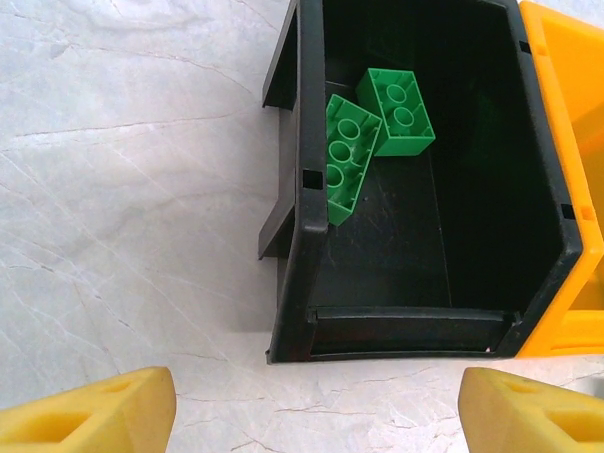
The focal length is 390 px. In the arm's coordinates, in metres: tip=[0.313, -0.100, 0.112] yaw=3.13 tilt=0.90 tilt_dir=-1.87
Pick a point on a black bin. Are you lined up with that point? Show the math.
Black bin: at (458, 245)
Where the gripper would land if it went straight down: (245, 397)
Offset right in the image ~ 0.111 m
Offset up in the image ~ 0.078 m
Image right, in the arm's axes = (cos(yaw), sin(yaw)) = (cos(3.13), sin(3.13)) = (-1.000, 0.012)
Image up, in the arm's axes = (-sin(yaw), cos(yaw)) = (-0.012, -1.000)
Move = offset right * image right + offset up * image up = 0.111 * (-1.000, 0.012) + 0.078 * (-0.012, -1.000) = (-0.112, -0.077) m
Goal = tip + move = (0.313, -0.100) + (-0.112, -0.077) = (0.201, -0.177) m
Distance to move = sqrt((-0.112)**2 + (-0.077)**2) = 0.136 m
Lined up (within 0.02 m)? 0.136 >= 0.02, so no
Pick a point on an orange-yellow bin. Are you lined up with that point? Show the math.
Orange-yellow bin: at (587, 67)
Where the gripper would land if it went straight down: (245, 397)
Offset right in the image ~ 0.185 m
Offset up in the image ~ 0.184 m
Image right, in the arm's axes = (cos(yaw), sin(yaw)) = (cos(3.13), sin(3.13)) = (-1.000, 0.012)
Image up, in the arm's axes = (-sin(yaw), cos(yaw)) = (-0.012, -1.000)
Move = offset right * image right + offset up * image up = 0.185 * (-1.000, 0.012) + 0.184 * (-0.012, -1.000) = (-0.187, -0.182) m
Goal = tip + move = (0.313, -0.100) + (-0.187, -0.182) = (0.126, -0.282) m
Distance to move = sqrt((-0.187)**2 + (-0.182)**2) = 0.261 m
Lined up (within 0.02 m)? 0.261 >= 0.02, so no
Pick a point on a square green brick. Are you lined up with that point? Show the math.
Square green brick: at (387, 92)
Where the gripper would land if it went straight down: (245, 397)
Offset right in the image ~ 0.066 m
Offset up in the image ~ 0.162 m
Image right, in the arm's axes = (cos(yaw), sin(yaw)) = (cos(3.13), sin(3.13)) = (-1.000, 0.012)
Image up, in the arm's axes = (-sin(yaw), cos(yaw)) = (-0.012, -1.000)
Move = offset right * image right + offset up * image up = 0.066 * (-1.000, 0.012) + 0.162 * (-0.012, -1.000) = (-0.068, -0.161) m
Goal = tip + move = (0.313, -0.100) + (-0.068, -0.161) = (0.245, -0.261) m
Distance to move = sqrt((-0.068)**2 + (-0.161)**2) = 0.175 m
Lined up (within 0.02 m)? 0.175 >= 0.02, so no
